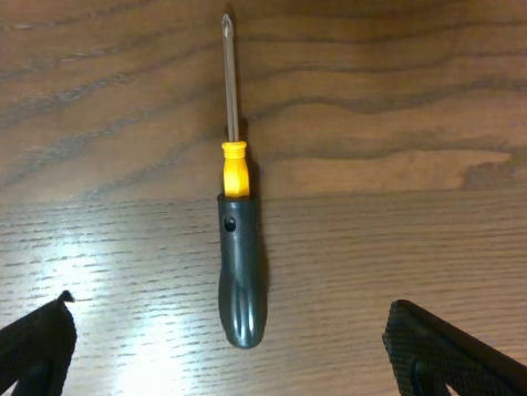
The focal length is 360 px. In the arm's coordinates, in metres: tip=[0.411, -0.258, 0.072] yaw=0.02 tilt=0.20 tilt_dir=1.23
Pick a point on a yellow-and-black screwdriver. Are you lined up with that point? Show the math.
Yellow-and-black screwdriver: pixel (241, 287)
Going straight down, the gripper lands at: (217, 239)
Offset right in the picture ≈ 0.012 m
Offset up in the picture ≈ -0.022 m
Picture right, in the arm's axes = (cos(yaw), sin(yaw)) = (cos(0.02), sin(0.02)) = (1.000, 0.020)
Picture up, in the arm's axes = (-sin(yaw), cos(yaw)) = (-0.020, 1.000)
Move = offset right × picture right + offset up × picture up = 0.012 × (1.000, 0.020) + (-0.022) × (-0.020, 1.000) = (0.012, -0.022) m
New position = tip + move = (0.411, -0.258) + (0.012, -0.022) = (0.423, -0.280) m
Distance to move = √(0.012² + (-0.022)²) = 0.025 m
Lined up (within 0.02 m)? 0.025 ≥ 0.02, so no
